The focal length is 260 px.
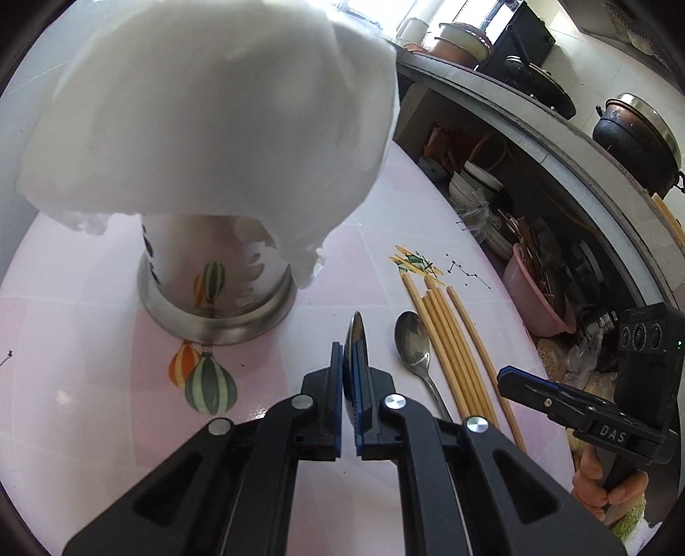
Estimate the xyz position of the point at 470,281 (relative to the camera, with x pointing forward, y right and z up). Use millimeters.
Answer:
(301, 159, 9)

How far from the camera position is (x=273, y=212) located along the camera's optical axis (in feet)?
0.223

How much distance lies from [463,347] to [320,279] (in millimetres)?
143

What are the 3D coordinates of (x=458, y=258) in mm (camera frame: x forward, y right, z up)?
(323, 152, 39)

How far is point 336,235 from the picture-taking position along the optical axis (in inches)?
9.78

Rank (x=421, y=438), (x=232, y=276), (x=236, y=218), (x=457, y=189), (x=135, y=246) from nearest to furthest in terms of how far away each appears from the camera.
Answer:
(x=421, y=438), (x=236, y=218), (x=232, y=276), (x=135, y=246), (x=457, y=189)

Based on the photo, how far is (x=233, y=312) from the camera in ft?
0.467

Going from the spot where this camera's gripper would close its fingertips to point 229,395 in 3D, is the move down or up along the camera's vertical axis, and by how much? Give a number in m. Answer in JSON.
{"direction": "down", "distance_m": 0.025}

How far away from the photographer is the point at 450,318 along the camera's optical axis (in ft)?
0.776

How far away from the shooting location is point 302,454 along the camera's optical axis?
6.6 centimetres

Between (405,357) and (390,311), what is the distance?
1.80 inches

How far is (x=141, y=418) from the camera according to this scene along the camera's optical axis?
9.6cm

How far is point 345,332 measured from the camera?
18.6 centimetres

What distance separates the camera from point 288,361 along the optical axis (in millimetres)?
156

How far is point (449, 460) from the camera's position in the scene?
0.210 ft

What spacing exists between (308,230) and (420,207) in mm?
331

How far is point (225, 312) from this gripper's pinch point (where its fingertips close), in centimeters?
7.1

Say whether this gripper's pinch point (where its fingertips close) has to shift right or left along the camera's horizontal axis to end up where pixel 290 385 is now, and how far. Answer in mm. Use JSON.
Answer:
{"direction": "left", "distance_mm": 31}

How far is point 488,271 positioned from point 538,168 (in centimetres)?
84.3

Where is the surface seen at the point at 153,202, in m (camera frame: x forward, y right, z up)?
(0.050, -0.046, 0.021)

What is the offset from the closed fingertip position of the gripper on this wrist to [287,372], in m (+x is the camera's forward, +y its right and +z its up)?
(0.021, -0.033, -0.016)

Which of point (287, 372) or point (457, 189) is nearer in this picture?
point (287, 372)

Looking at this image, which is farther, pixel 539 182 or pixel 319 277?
pixel 539 182

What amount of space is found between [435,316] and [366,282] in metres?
0.071

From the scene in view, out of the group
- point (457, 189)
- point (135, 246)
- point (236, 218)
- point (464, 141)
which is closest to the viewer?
point (236, 218)

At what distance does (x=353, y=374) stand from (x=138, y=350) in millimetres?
124
